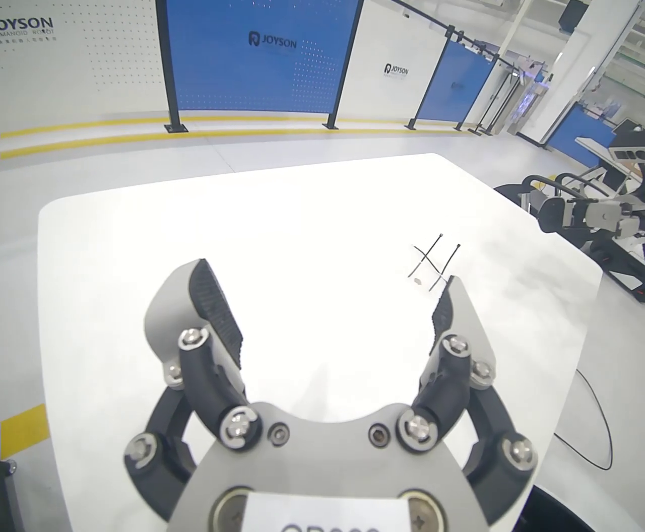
Comparing how far the spot at pixel (438, 73) and the spot at pixel (194, 73) are from the camera, the nearer is the spot at pixel (194, 73).
Checking the spot at pixel (264, 283) against the spot at pixel (98, 432), the one with less depth is the spot at pixel (98, 432).
Of the spot at pixel (476, 163) and the spot at pixel (536, 405), the more distant from the viewpoint is the spot at pixel (476, 163).
The range from the camera to the spot at pixel (257, 33) is one hundred fifty-seven centimetres.
The spot at pixel (438, 73) and the spot at pixel (257, 33) are two hundred twenty-five centimetres apart.
The distance separating the spot at pixel (194, 73) and the spot at pixel (476, 163) is roughly two hundred ninety centimetres.
